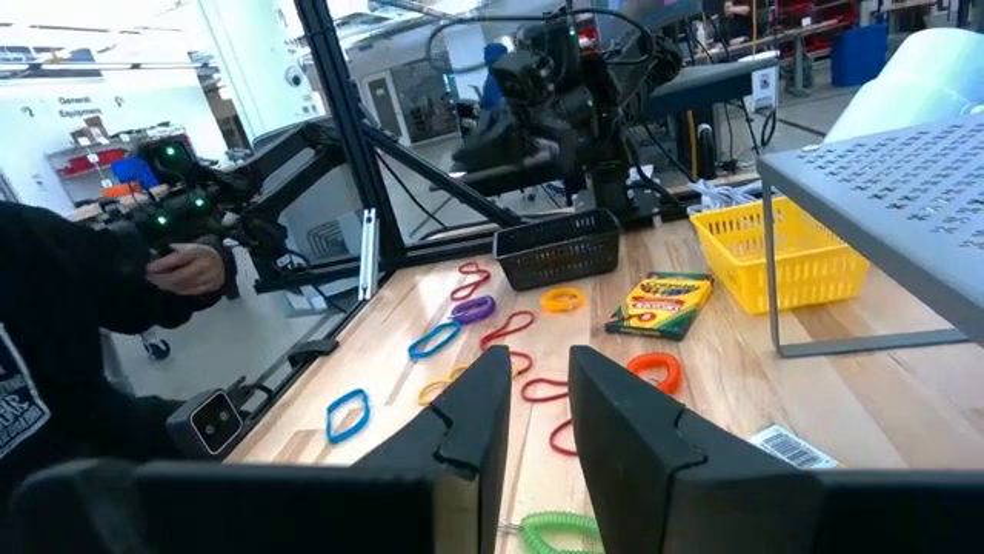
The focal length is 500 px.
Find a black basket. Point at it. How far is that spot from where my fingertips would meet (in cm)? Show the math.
Where the fingertips would meet: pixel (542, 365), depth ≈ 10.9 cm
Black basket: pixel (555, 251), depth ≈ 58.8 cm
Ahead = object depth - fingertip depth = 58.8 - 10.9 = 47.9 cm
Right of the fingertips ≈ 6.3 cm
Down from the fingertips ≈ -5.1 cm
Straight-line distance = sqrt(ahead^2 + right^2 + down^2) = sqrt(47.9^2 + 6.3^2 + (-5.1)^2) = 48.6 cm
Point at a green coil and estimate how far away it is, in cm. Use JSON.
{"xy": [558, 522], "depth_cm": 29.2}
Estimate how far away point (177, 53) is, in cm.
361.6
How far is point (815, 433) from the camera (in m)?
0.305
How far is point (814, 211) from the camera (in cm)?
25.2
